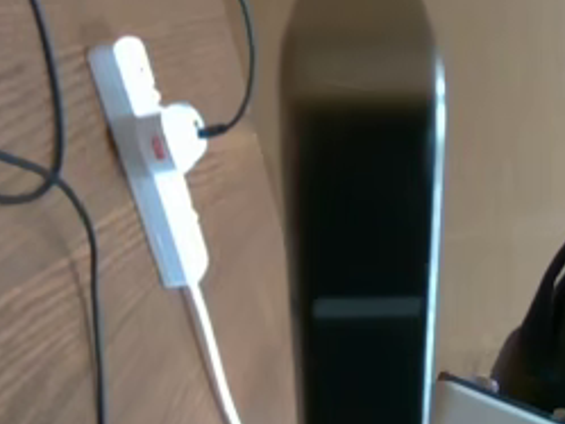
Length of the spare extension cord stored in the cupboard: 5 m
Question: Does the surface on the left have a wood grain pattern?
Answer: Yes, it has a visible wood grain.

Question: distance the spot at (350, 418) and the spot at (491, 168)
Use cm.
Answer: Looks like 95.3 cm.

Question: Report the point-to-point distance between the spot at (180, 139) and the spot at (507, 255). Use cm.
Answer: roughly 57.2 cm

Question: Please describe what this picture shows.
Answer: A white power strip with a plug in it lies on a wood-grain surface beside black cables, with a blurry dark object close to the camera and a tan surface behind it.

Question: How far apart are the spot at (110, 314) and the spot at (563, 189) in real space, point to point, in cm?
Answer: 65.0 cm

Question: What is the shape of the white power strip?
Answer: Long, narrow bar

Question: Depth to the spot at (180, 139), please. Use cm.
Answer: The camera is 60.0 cm from the spot at (180, 139).

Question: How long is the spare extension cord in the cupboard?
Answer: 5 m

